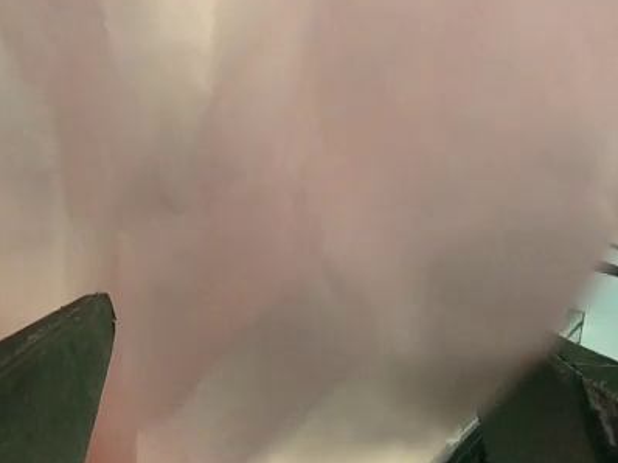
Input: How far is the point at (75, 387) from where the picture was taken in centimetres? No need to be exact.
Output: approx. 12 centimetres
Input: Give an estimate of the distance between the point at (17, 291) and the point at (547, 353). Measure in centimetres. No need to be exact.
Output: approx. 17 centimetres
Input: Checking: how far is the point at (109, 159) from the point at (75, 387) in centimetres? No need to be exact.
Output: approx. 12 centimetres
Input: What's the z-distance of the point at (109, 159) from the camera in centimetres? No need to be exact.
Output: approx. 22 centimetres
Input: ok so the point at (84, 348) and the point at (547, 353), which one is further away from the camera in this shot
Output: the point at (84, 348)
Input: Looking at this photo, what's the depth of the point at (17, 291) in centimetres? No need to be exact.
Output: approx. 21 centimetres
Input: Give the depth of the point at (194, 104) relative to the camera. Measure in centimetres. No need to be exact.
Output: approx. 24 centimetres
